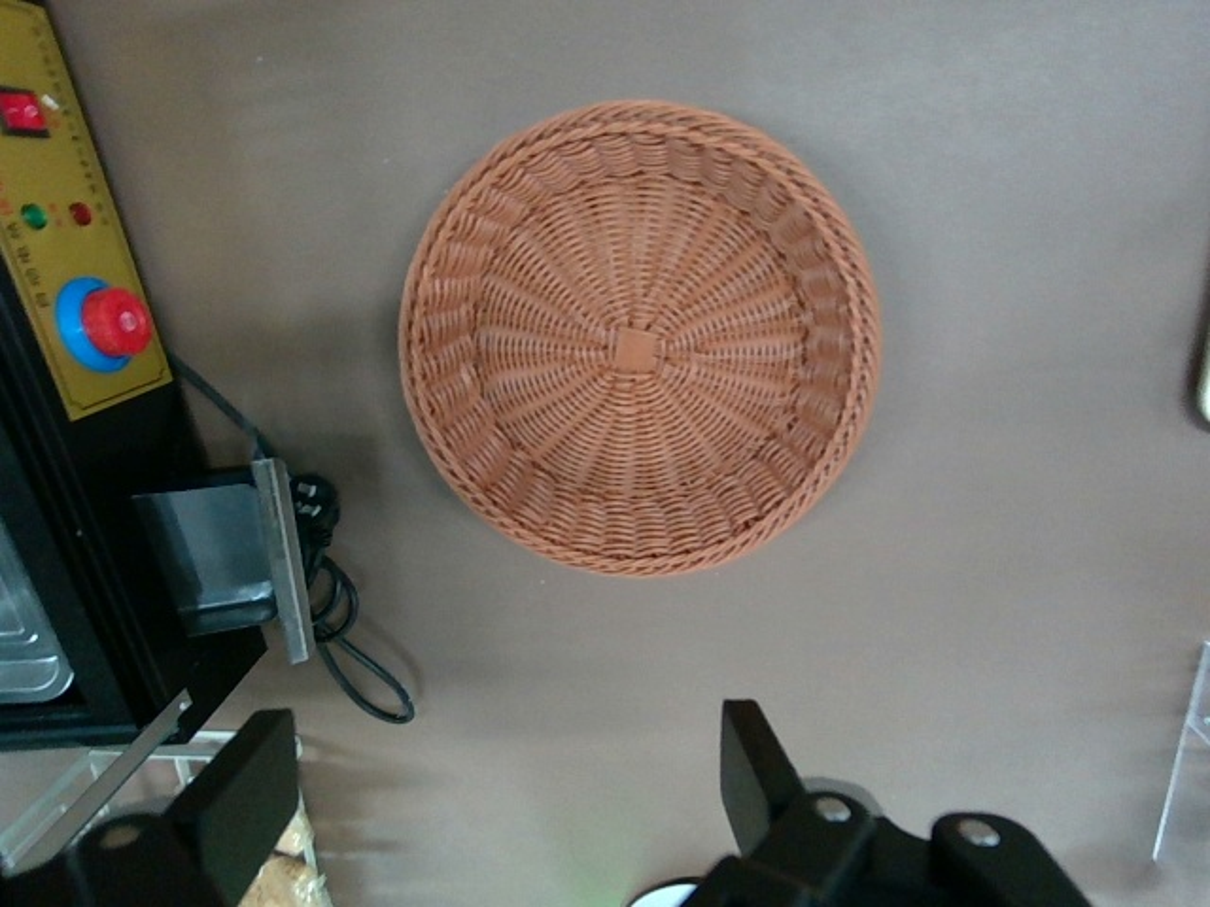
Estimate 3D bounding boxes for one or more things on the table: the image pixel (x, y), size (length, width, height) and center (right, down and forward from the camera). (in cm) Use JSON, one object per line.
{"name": "round wicker basket", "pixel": [636, 337], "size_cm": [28.1, 28.0, 5.9], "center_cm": [1.9, -6.4, 47.2]}

